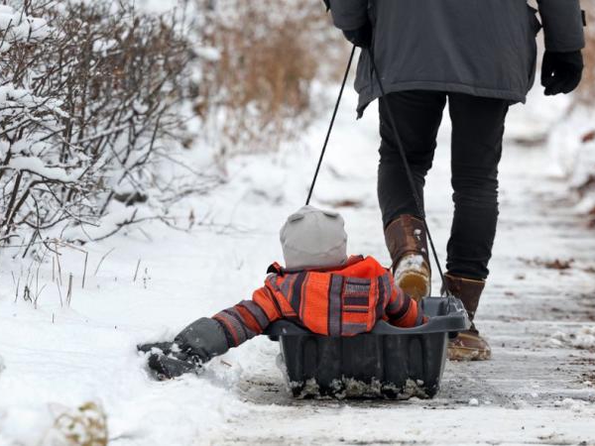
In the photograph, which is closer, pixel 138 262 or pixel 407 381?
pixel 407 381

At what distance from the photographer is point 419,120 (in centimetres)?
746

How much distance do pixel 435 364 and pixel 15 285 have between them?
5.64ft

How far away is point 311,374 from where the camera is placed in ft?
19.6

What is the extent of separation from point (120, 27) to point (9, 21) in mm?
2647

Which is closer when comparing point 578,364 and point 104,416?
point 104,416

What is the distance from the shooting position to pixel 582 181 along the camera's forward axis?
20454mm

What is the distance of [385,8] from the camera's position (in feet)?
24.0

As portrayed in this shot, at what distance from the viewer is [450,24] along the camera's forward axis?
7101 millimetres

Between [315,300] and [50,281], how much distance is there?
69.6 inches

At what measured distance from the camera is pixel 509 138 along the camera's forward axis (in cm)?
3283

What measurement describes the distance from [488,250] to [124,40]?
10.4 ft

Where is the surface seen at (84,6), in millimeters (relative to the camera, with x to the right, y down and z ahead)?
(-941, -958, 9042)

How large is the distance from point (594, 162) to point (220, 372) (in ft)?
49.8

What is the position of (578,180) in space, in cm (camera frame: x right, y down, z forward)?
(287, -43, 2091)

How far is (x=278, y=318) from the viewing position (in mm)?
5961

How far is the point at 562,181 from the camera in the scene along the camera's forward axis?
2230 centimetres

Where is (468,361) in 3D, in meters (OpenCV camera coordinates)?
(0.61, 0.49, 7.28)

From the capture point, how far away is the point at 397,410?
5713mm

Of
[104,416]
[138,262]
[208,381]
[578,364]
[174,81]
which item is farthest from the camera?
[174,81]

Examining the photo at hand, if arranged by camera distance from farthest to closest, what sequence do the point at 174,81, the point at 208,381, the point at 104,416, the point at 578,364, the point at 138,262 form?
the point at 174,81, the point at 138,262, the point at 578,364, the point at 208,381, the point at 104,416

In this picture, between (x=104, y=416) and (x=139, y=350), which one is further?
(x=139, y=350)

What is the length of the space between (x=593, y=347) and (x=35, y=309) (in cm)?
248
